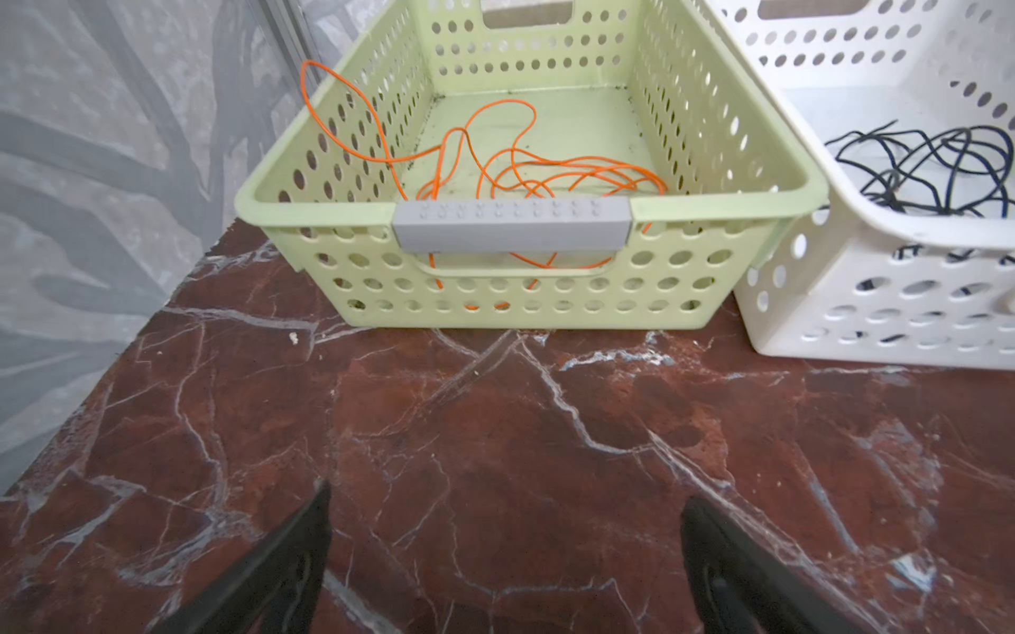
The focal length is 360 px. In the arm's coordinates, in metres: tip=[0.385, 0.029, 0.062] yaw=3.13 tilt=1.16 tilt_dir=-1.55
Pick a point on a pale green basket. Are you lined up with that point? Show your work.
Pale green basket: pixel (639, 91)
Spot straight below the gripper: (513, 554)
Gap right in the image ~ 0.117 m
Gap up in the image ~ 0.302 m
Image right, in the arm's axes = (cos(yaw), sin(yaw)) = (cos(3.13), sin(3.13)) = (-1.000, 0.012)
Image up, in the arm's axes = (-sin(yaw), cos(yaw)) = (-0.012, -1.000)
Move = gap right * image right + gap up * image up = 0.117 * (-1.000, 0.012) + 0.302 * (-0.012, -1.000) = (-0.121, -0.301) m
New position = tip + move = (0.385, 0.029) + (-0.121, -0.301) = (0.264, -0.272) m
Length of the move = sqrt((-0.121)**2 + (-0.301)**2) = 0.324 m
Lined up (within 0.02 m)? 0.324 >= 0.02, so no
